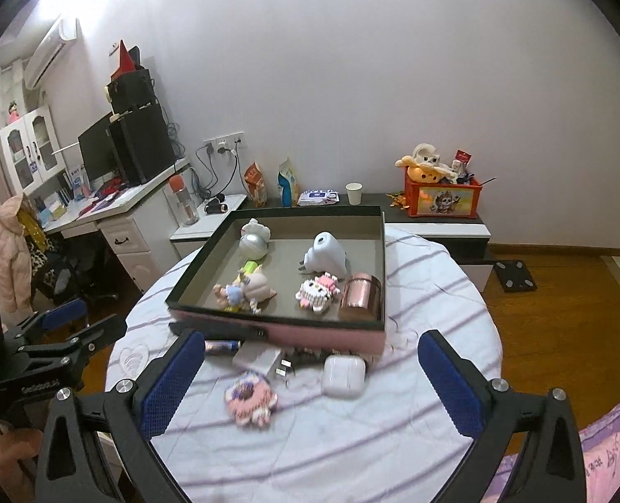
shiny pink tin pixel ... (361, 296)
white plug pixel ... (324, 253)
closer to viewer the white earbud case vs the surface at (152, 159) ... The white earbud case.
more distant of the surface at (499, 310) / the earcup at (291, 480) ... No earcup in this image.
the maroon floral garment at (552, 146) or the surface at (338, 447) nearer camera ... Not found.
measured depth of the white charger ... 26.0 centimeters.
